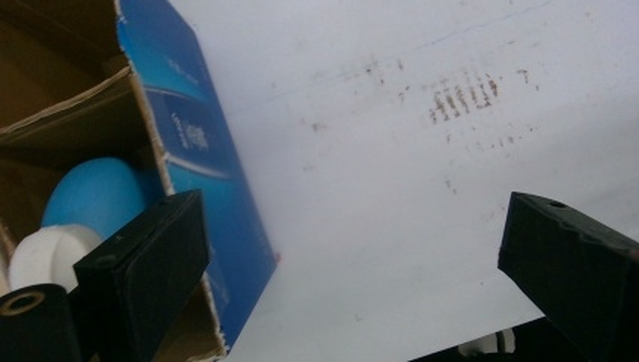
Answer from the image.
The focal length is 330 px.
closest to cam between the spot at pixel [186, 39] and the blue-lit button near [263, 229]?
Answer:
This photo doesn't show any blue-lit button.
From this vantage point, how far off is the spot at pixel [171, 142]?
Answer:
17.5 centimetres
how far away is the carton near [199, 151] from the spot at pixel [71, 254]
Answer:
9.9 centimetres
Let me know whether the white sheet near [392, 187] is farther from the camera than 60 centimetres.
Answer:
No
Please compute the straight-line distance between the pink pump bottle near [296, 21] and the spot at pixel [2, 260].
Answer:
I don't see a pink pump bottle.
